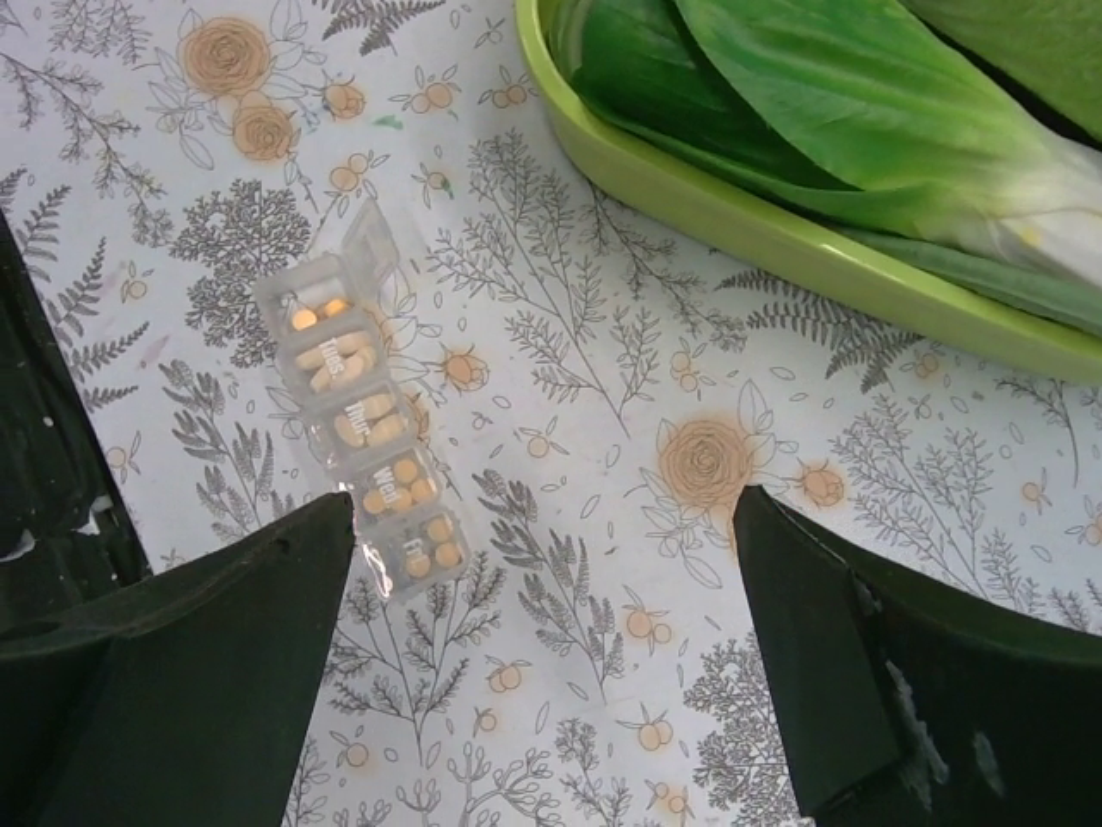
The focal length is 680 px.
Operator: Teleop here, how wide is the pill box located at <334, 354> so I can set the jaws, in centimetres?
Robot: Roughly 3.0 centimetres.
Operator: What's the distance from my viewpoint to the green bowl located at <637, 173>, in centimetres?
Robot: Roughly 25.1 centimetres from the viewpoint.
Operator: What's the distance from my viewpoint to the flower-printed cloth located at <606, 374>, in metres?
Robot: Close to 0.309 metres.
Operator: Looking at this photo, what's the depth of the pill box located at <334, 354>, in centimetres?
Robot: Roughly 27.6 centimetres from the viewpoint.
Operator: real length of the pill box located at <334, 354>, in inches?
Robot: around 1.7 inches
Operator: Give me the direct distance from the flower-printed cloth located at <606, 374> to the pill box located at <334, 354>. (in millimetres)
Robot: They're about 118 millimetres apart.
